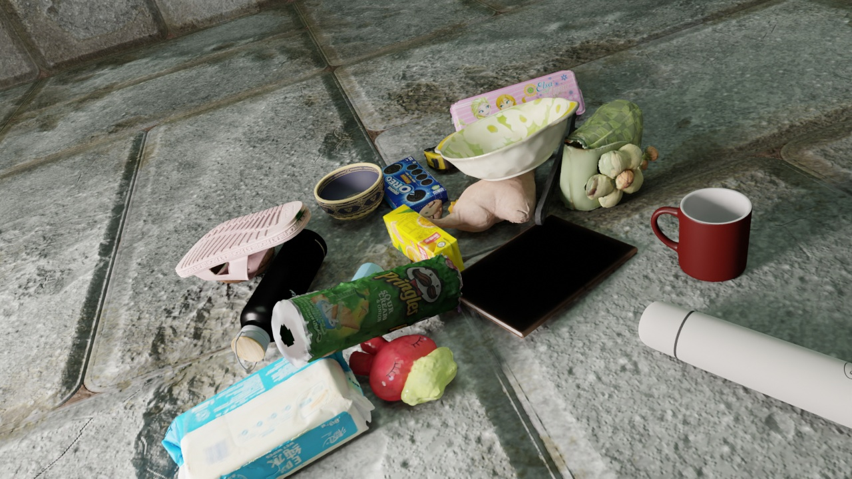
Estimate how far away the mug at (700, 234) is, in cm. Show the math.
Endpoints: (650, 226), (750, 226)
True size ≈ 11.6 cm
Size in the image = 750 - 650 = 100 px
Focal length ≈ 610 px
Depth = focal length · true size / size in the image = 610 · 11.6 / 100 = 70.8 cm
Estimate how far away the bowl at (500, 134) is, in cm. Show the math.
Endpoints: (443, 158), (577, 102)
True size ≈ 20.6 cm
Size in the image = √((577 - 443)² + (158 - 102)²) = 145 px
Depth = focal length · true size / size in the image = 610 · 20.6 / 145 = 86.7 cm
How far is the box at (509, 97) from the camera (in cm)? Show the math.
Endpoints: (449, 109), (581, 92)
True size ≈ 24.3 cm
Size in the image = √((581 - 449)² + (109 - 92)²) = 133 px
Depth = focal length · true size / size in the image = 610 · 24.3 / 133 = 111.5 cm
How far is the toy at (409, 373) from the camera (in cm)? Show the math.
Endpoints: (353, 372), (457, 364)
True size ≈ 11.5 cm
Size in the image = √((457 - 353)² + (372 - 364)²) = 104 px
Depth = focal length · true size / size in the image = 610 · 11.5 / 104 = 67.5 cm
